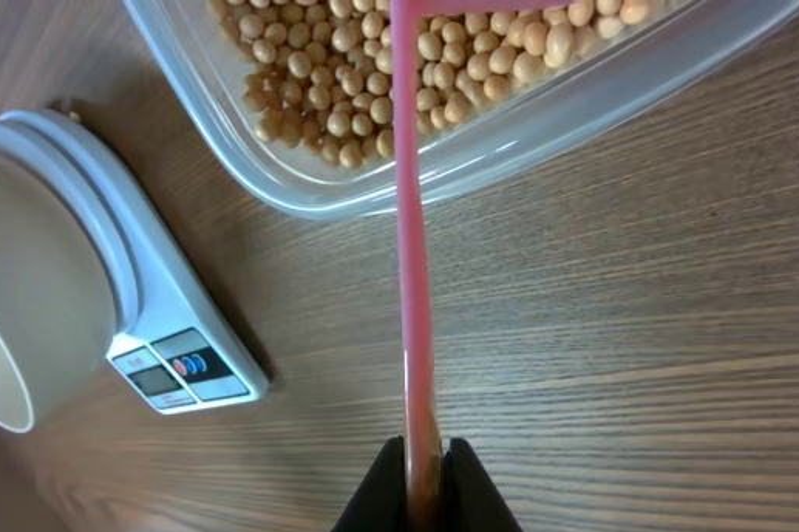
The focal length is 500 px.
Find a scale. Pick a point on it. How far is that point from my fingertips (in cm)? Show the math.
Where the fingertips would meet: at (428, 461), depth: about 9.5 cm
Scale: at (178, 354), depth: about 32.7 cm
Forward = object depth - fingertip depth = 32.7 - 9.5 = 23.2 cm
Right of the fingertips: about -16.4 cm
Down from the fingertips: about 1.6 cm
Straight-line distance = sqrt(forward^2 + right^2 + down^2) = sqrt(23.2^2 + (-16.4)^2 + 1.6^2) = 28.5 cm
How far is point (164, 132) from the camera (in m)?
0.262
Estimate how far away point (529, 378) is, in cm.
21.9
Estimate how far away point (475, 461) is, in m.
0.082
